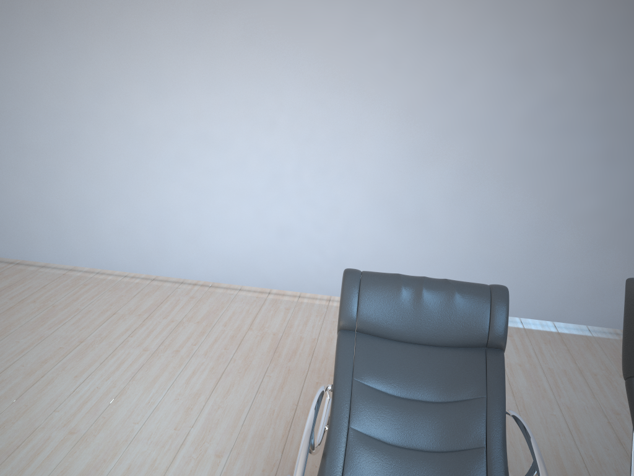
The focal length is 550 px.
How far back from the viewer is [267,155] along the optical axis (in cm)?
414

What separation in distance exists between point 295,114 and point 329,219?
2.73 ft

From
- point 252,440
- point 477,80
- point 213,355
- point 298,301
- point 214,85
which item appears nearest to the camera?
point 252,440

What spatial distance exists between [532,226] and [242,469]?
8.73 feet

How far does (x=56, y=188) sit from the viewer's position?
4498 mm

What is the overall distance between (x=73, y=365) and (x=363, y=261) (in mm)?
2151

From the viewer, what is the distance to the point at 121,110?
13.8 feet

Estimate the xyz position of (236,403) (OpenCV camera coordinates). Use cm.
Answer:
(-45, 93, 307)

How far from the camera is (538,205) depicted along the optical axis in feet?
13.0

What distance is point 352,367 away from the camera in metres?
2.28

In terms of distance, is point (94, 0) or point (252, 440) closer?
point (252, 440)

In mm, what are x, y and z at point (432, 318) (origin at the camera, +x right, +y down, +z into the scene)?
(501, 348, 2382)

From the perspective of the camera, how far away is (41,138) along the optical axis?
14.4 feet

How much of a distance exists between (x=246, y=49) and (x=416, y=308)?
2451 millimetres

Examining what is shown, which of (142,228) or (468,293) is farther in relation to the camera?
(142,228)

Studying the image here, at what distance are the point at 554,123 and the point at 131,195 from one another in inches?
127

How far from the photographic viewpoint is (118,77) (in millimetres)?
4135

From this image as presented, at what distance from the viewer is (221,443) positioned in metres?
2.75

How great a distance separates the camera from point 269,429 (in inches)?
113

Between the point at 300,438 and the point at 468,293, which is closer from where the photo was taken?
the point at 468,293

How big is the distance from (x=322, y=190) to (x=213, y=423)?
1.93 m

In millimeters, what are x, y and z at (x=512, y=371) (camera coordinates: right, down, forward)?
(1267, 866, 3562)

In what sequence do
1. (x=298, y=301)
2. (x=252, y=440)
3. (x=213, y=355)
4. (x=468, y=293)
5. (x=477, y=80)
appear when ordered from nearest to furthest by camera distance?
(x=468, y=293) → (x=252, y=440) → (x=213, y=355) → (x=477, y=80) → (x=298, y=301)
